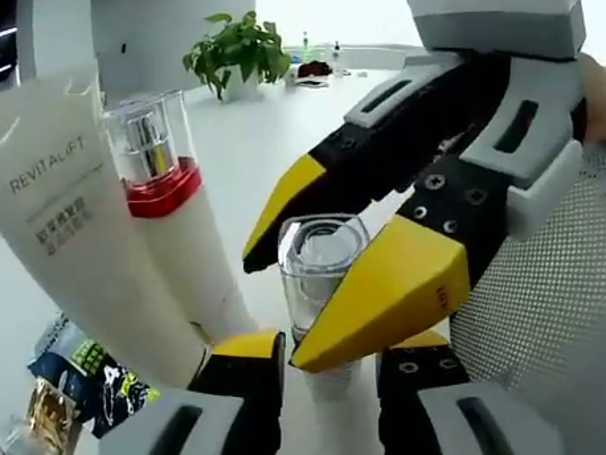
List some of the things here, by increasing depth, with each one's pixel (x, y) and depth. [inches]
1. white bottle with red collar: [156, 163], 4.0 in
2. green potted plant: [245, 53], 31.6 in

